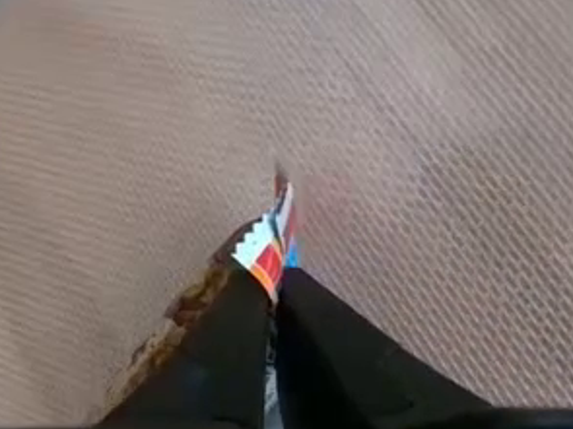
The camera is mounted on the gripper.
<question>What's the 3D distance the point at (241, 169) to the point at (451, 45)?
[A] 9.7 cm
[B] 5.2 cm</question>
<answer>[B] 5.2 cm</answer>
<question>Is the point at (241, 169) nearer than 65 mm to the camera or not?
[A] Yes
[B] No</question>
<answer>[B] No</answer>
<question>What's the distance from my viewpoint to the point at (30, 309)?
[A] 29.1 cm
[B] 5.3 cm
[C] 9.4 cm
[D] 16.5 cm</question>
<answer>[D] 16.5 cm</answer>
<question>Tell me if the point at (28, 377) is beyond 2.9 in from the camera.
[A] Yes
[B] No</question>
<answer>[A] Yes</answer>
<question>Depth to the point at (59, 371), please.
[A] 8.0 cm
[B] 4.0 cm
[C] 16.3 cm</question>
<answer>[C] 16.3 cm</answer>
